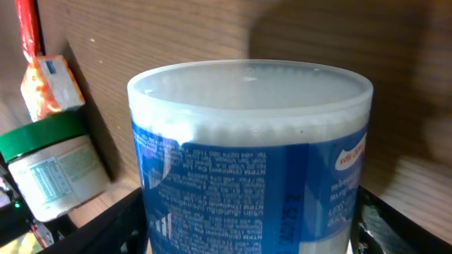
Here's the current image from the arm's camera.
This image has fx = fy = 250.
How far do you have to raise or lower the gripper, in its own frame, to point straight at the blue label near <242, 201>?

Roughly 2.6 centimeters up.

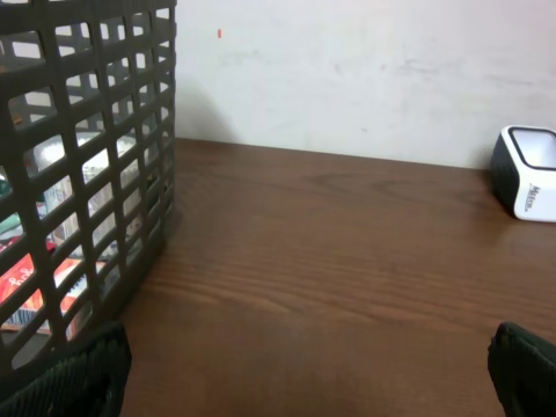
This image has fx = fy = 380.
How far do you have to raise or lower the gripper, in its own frame, to point straight at the grey basket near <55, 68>?

Roughly 5.5 centimeters up.

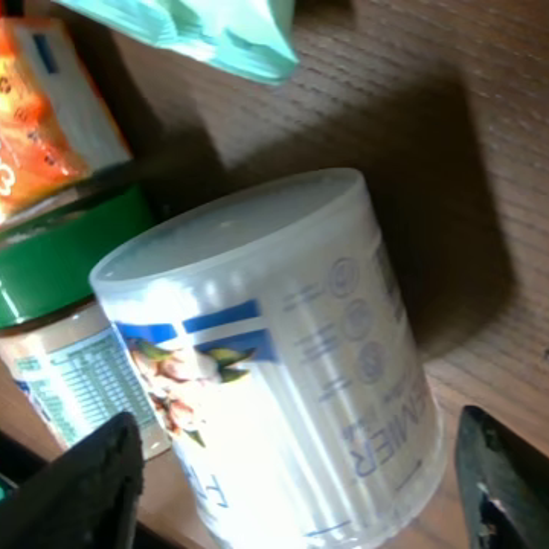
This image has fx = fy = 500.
How far do you have to raise or lower the gripper, in its own frame, to point straight at the mint-green packet near <227, 32>?

Roughly 7.5 centimeters up.

